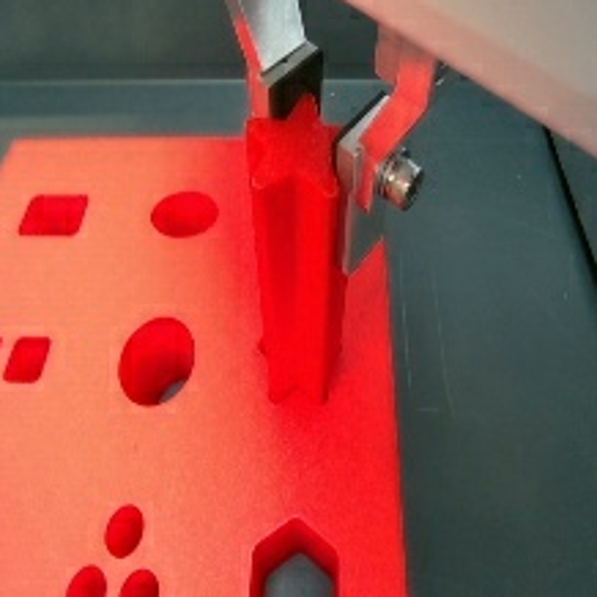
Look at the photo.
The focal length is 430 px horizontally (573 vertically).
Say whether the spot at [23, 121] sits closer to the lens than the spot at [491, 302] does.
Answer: No.
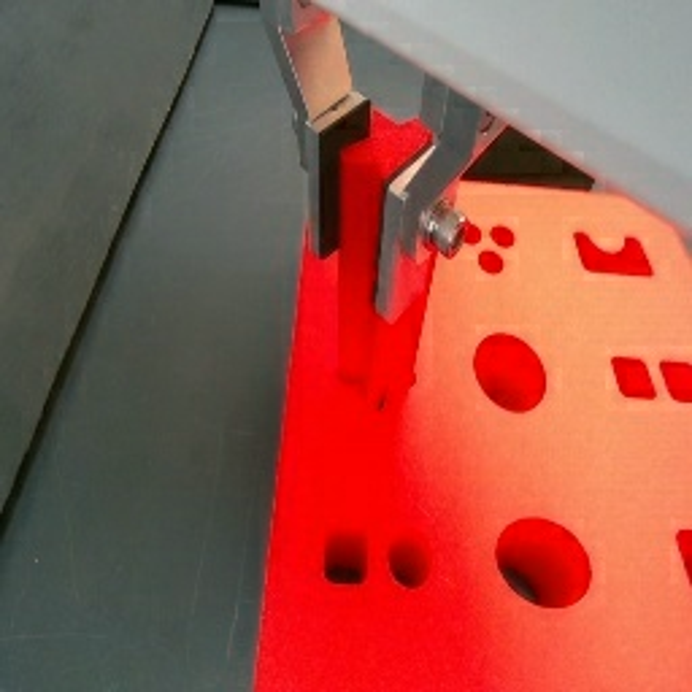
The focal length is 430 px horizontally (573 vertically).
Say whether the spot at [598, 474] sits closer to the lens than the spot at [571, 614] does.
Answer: No.
